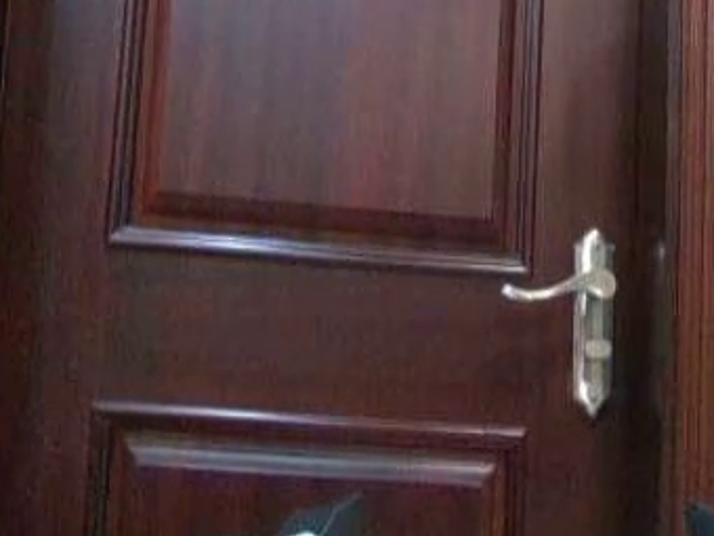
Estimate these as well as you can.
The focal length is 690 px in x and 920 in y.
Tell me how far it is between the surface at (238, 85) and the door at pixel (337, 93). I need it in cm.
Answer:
roughly 10.5 centimeters
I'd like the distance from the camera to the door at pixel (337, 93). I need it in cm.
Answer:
roughly 77.1 centimeters
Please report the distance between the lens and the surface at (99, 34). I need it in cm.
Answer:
roughly 80.0 centimeters
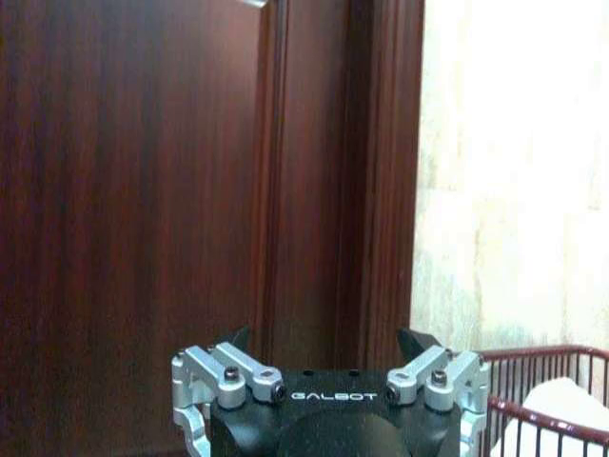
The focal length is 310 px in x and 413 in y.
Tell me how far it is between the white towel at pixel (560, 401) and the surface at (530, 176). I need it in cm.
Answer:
roughly 28.0 centimeters
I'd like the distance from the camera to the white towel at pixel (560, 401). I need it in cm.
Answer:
roughly 49.6 centimeters
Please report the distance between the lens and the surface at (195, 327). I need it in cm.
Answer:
roughly 51.4 centimeters
